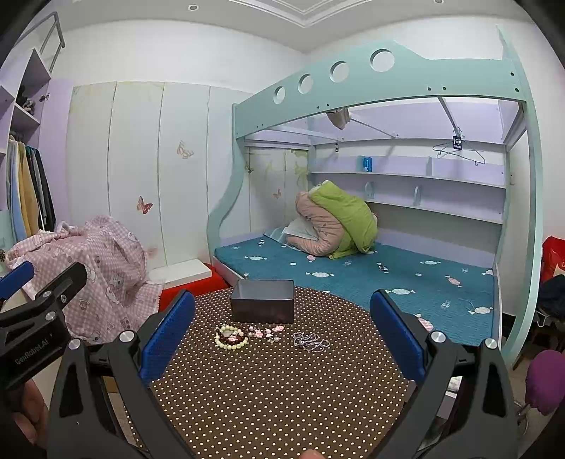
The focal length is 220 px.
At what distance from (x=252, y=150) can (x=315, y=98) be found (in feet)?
3.188

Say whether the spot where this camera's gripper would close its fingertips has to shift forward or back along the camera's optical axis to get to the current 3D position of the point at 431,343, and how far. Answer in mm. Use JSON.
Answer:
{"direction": "back", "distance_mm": 70}

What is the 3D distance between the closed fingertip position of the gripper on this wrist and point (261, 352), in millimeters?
325

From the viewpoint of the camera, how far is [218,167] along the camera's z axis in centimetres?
167.7

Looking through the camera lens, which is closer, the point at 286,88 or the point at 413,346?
the point at 413,346

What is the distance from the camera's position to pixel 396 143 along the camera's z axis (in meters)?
1.543

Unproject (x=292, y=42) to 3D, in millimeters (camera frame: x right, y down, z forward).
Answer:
(116, -2052, 1727)

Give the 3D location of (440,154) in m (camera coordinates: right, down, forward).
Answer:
(1.200, -0.569, 1.257)

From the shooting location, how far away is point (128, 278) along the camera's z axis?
3.081ft

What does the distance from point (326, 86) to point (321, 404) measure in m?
1.180

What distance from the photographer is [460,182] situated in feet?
3.743

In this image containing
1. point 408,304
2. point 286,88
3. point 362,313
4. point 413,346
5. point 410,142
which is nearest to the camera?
point 413,346

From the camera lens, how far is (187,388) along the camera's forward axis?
271 millimetres

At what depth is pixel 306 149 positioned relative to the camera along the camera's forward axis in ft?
7.230

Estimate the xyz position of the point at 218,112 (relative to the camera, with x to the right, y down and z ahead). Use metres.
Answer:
(-0.532, -0.976, 1.563)

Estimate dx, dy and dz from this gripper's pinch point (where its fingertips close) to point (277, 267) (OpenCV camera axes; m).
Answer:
(-0.034, 0.212, 1.322)

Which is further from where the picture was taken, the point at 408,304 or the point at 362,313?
the point at 408,304

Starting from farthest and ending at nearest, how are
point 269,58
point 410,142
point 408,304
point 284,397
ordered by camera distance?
1. point 269,58
2. point 410,142
3. point 408,304
4. point 284,397

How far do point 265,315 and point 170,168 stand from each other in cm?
141.5

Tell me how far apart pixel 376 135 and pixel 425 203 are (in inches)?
28.08

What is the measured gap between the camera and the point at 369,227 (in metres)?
1.543

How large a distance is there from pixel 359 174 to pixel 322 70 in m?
1.118

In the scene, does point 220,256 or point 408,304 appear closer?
point 408,304

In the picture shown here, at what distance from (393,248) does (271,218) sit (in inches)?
45.88

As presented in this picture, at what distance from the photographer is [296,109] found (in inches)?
42.90

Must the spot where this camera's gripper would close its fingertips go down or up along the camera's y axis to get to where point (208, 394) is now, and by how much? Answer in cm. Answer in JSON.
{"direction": "down", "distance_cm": 23.3}

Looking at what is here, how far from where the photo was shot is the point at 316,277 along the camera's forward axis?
1.297 m
